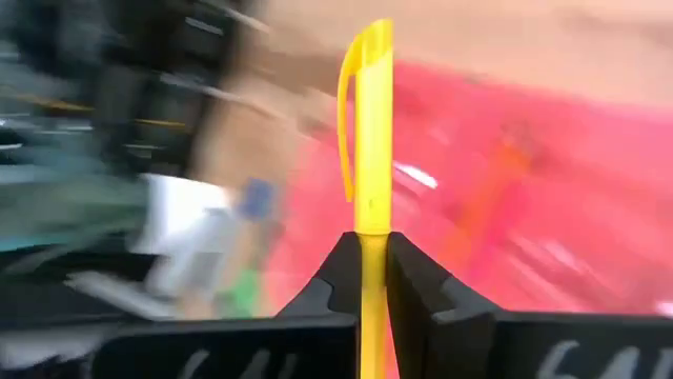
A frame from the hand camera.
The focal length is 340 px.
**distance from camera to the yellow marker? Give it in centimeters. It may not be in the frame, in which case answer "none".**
9.5 cm.

